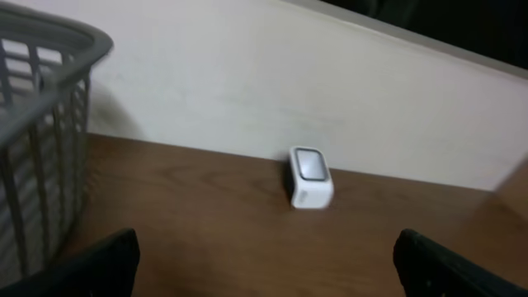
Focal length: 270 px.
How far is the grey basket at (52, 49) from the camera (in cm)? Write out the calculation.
Real span ≈ 29.2 cm
Edge pixels: (56, 16), (56, 252)
Apparent span = 252 − 16 = 236 px
Depth = focal length × real span / apparent span = 270 × 29.2 / 236 = 33.4 cm
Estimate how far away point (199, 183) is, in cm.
55.1
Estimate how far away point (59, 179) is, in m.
0.299
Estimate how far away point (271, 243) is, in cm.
48.1
